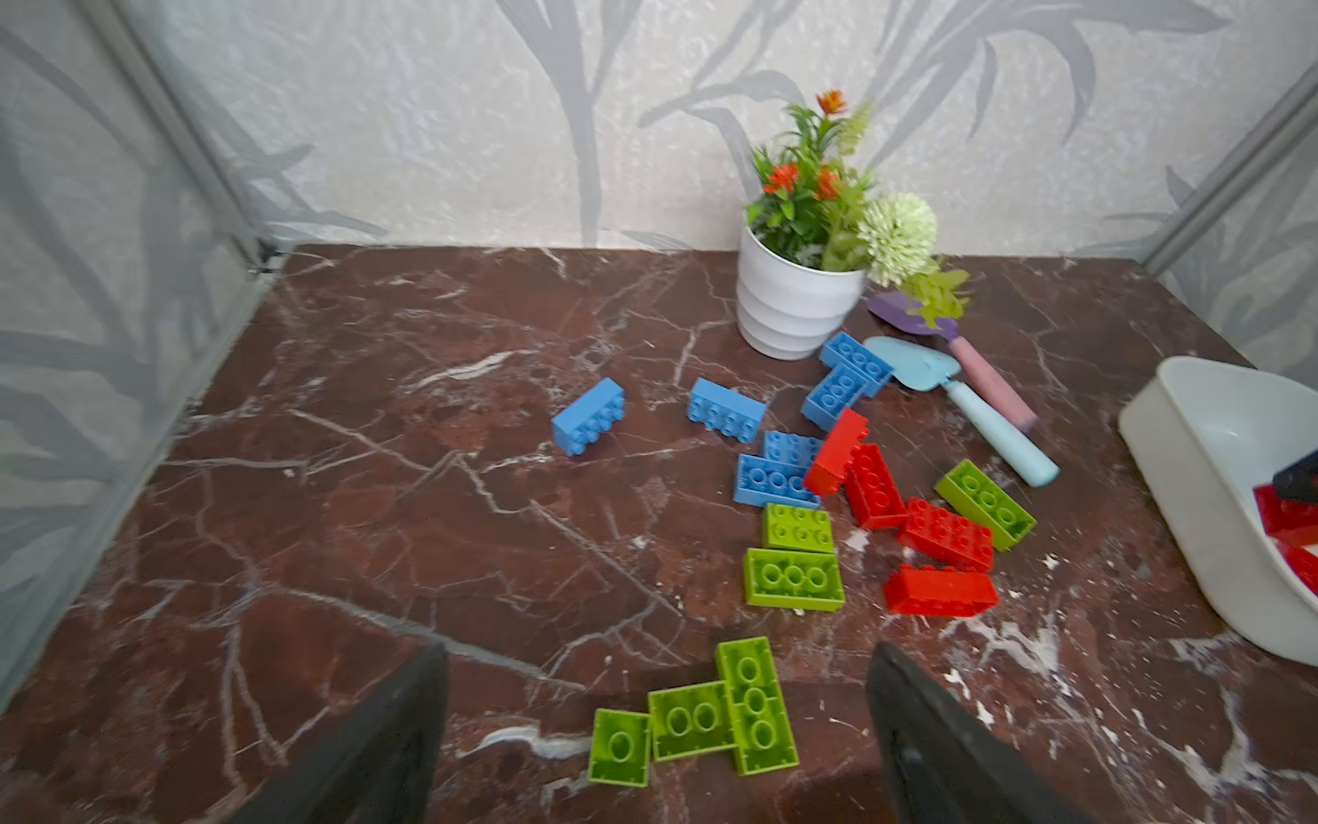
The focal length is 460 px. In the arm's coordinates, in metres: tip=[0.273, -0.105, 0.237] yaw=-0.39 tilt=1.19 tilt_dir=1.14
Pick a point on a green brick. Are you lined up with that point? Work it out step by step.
Green brick: pixel (620, 745)
Where the gripper would land if it went straight down: (619, 782)
Offset right in the image ≈ 0.000 m
Offset up in the image ≈ 0.015 m
Image right, in the arm's axes = (cos(yaw), sin(yaw)) = (cos(-0.39), sin(-0.39)) = (0.925, -0.380)
Image up, in the arm's axes = (-sin(yaw), cos(yaw)) = (0.380, 0.925)
Move = offset right * image right + offset up * image up = 0.000 * (0.925, -0.380) + 0.015 * (0.380, 0.925) = (0.006, 0.014) m
Goal = tip + move = (0.273, -0.105) + (0.006, 0.014) = (0.279, -0.091) m
Distance to move = sqrt(0.006^2 + 0.014^2) = 0.015 m
Lined up (within 0.02 m)? 0.015 < 0.02, so yes
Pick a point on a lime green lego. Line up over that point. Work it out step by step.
Lime green lego: pixel (798, 527)
Where the gripper would land if it went straight down: (619, 782)
Offset right in the image ≈ 0.130 m
Offset up in the image ≈ 0.143 m
Image right, in the arm's axes = (cos(yaw), sin(yaw)) = (cos(-0.39), sin(-0.39)) = (0.925, -0.380)
Image up, in the arm's axes = (-sin(yaw), cos(yaw)) = (0.380, 0.925)
Move = offset right * image right + offset up * image up = 0.130 * (0.925, -0.380) + 0.143 * (0.380, 0.925) = (0.175, 0.083) m
Goal = tip + move = (0.273, -0.105) + (0.175, 0.083) = (0.448, -0.022) m
Distance to move = sqrt(0.175^2 + 0.083^2) = 0.194 m
Lined up to begin with (within 0.02 m)? 0.194 >= 0.02, so no
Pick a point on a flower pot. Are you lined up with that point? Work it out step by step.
Flower pot: pixel (793, 301)
Where the gripper would land if it went straight down: (619, 782)
Offset right in the image ≈ 0.139 m
Offset up in the image ≈ 0.310 m
Image right, in the arm's axes = (cos(yaw), sin(yaw)) = (cos(-0.39), sin(-0.39)) = (0.925, -0.380)
Image up, in the arm's axes = (-sin(yaw), cos(yaw)) = (0.380, 0.925)
Move = offset right * image right + offset up * image up = 0.139 * (0.925, -0.380) + 0.310 * (0.380, 0.925) = (0.246, 0.234) m
Goal = tip + move = (0.273, -0.105) + (0.246, 0.234) = (0.519, 0.129) m
Distance to move = sqrt(0.246^2 + 0.234^2) = 0.340 m
Lined up (within 0.02 m)? 0.340 >= 0.02, so no
